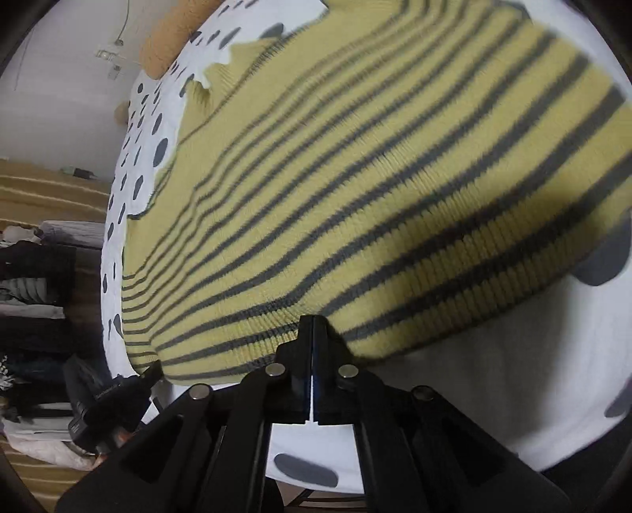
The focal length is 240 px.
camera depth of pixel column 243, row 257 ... 16.1 cm
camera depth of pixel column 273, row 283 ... 14.4 cm
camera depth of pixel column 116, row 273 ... 48.0 cm
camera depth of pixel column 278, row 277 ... 14.2 cm
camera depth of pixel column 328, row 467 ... 12.9 cm
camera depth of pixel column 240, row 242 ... 16.4 cm
